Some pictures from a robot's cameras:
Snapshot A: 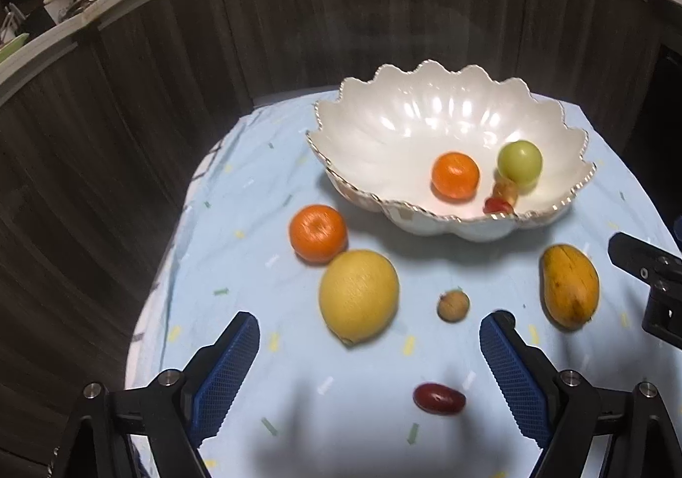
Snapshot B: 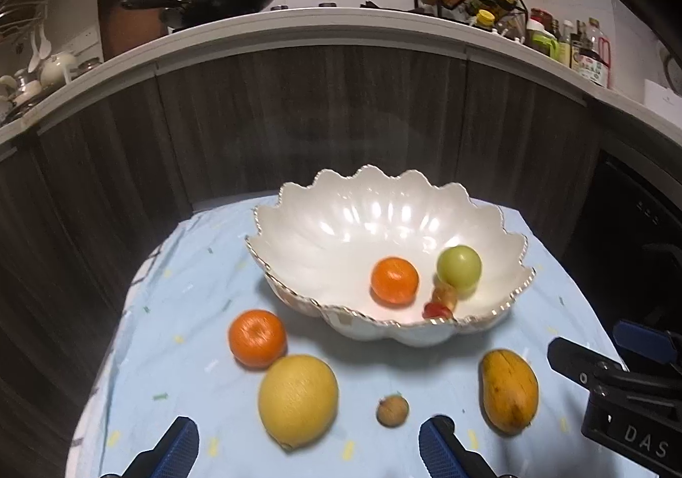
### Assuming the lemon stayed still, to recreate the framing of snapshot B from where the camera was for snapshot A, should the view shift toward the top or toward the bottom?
toward the top

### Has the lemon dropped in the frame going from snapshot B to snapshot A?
no

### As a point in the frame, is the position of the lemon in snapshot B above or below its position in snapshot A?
below

